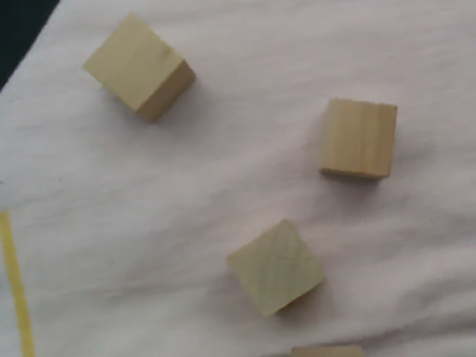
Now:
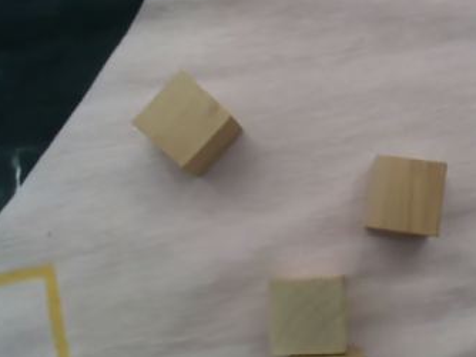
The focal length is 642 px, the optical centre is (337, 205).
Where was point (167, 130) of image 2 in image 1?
[119, 73]
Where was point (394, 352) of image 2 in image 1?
[350, 291]
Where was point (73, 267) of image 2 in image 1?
[27, 215]
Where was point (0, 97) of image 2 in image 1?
out of view
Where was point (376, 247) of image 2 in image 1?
[331, 191]
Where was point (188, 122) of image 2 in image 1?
[140, 65]
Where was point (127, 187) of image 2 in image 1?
[80, 134]
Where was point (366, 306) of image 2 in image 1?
[321, 247]
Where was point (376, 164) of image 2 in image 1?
[329, 107]
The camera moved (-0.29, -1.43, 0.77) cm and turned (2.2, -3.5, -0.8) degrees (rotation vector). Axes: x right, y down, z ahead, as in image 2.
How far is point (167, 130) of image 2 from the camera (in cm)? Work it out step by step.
Match in image 1: (119, 73)
Lens distortion: small
With the camera's turn undone = (119, 73) rotated by (-2.2, 3.5, 0.8) degrees = (165, 98)
Disparity in y = 98 - 130 = -32 px
Pixels from centre = 98 - 205 = -107 px
Depth = (focal length * move down - pixels from centre * move ahead) / disparity = (642 * (-1.43) - (-107) * 0.77) / (-32) = (-918.06 - (-82.39)) / (-32) = -835.67 / (-32) = 26.1 cm
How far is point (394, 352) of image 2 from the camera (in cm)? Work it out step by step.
Match in image 1: (350, 291)
Lens distortion: small
With the camera's turn undone = (350, 291) rotated by (-2.2, 3.5, 0.8) degrees = (388, 317)
Disparity in y = 317 - 352 = -35 px
Pixels from centre = 317 - 205 = 112 px
Depth = (focal length * move down - pixels from centre * move ahead) / disparity = (642 * (-1.43) - 112 * 0.77) / (-35) = (-918.06 - 86.24) / (-35) = -1004.3 / (-35) = 28.7 cm
